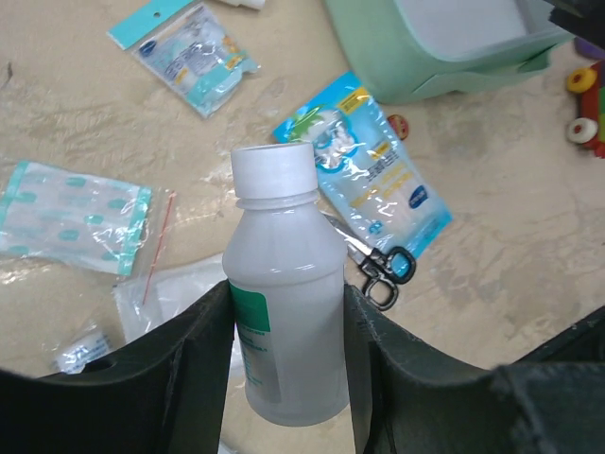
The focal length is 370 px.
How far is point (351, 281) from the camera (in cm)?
32.8
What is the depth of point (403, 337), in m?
0.090
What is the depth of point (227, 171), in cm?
30.2
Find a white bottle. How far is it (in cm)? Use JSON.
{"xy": [285, 257], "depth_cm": 11.7}
